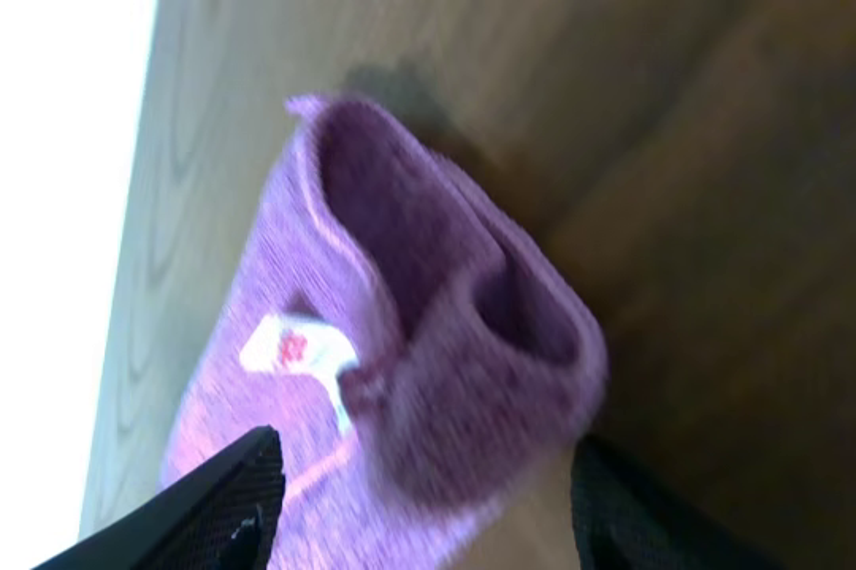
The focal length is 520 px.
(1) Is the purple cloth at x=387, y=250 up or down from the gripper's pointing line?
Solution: up
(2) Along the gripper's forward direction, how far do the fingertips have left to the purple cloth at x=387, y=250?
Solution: 3.4 centimetres
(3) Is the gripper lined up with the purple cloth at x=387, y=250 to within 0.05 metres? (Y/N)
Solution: Y
